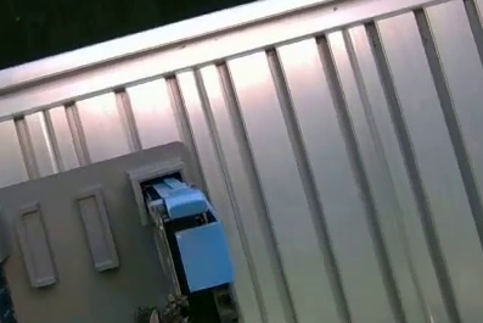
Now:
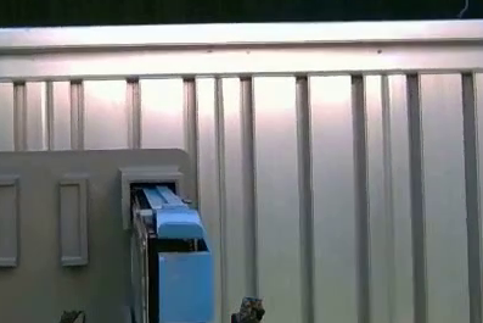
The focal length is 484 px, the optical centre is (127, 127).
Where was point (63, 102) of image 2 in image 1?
[62, 126]
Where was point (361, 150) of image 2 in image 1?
[341, 102]
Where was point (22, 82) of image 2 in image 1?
[21, 116]
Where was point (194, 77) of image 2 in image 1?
[174, 74]
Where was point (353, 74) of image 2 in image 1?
[316, 36]
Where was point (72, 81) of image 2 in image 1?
[65, 104]
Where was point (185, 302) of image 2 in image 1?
[207, 268]
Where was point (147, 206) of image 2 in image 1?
[158, 197]
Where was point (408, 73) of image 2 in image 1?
[365, 22]
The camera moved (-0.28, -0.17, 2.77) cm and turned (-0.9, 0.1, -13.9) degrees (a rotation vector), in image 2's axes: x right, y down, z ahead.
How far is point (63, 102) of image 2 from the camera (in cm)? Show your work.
Match in image 1: (62, 126)
Lens distortion: small
With the camera's turn undone = (62, 126) rotated by (0.9, -0.1, 13.9) degrees = (64, 103)
Disparity in x = 64 - 63 = 1 px, too small to triangulate
Estimated depth ≈ 33.7 cm
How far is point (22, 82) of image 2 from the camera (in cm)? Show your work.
Match in image 1: (21, 116)
Lens distortion: small
With the camera's turn undone = (21, 116) rotated by (0.9, -0.1, 13.9) degrees = (27, 83)
Disparity in x = 27 - 22 = 5 px, too small to triangulate
Estimated depth ≈ 33.9 cm
